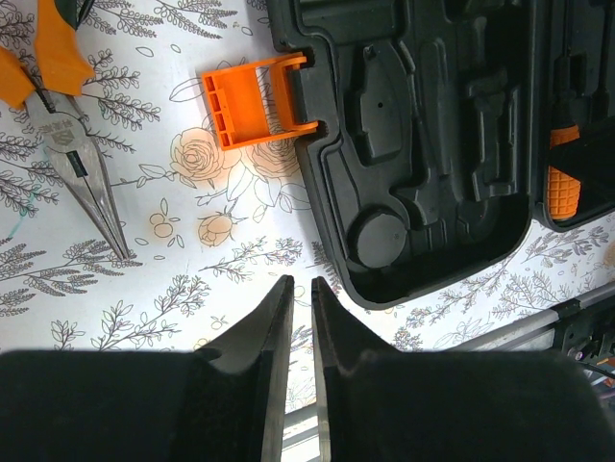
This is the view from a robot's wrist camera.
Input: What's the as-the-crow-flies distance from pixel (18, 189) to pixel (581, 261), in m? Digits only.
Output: 0.421
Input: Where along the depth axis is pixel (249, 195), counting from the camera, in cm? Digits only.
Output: 20.1
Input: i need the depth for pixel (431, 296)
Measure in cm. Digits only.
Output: 27.7
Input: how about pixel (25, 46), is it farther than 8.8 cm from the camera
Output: Yes
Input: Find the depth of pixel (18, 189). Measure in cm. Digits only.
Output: 16.0
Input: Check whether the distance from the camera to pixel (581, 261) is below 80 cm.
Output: Yes
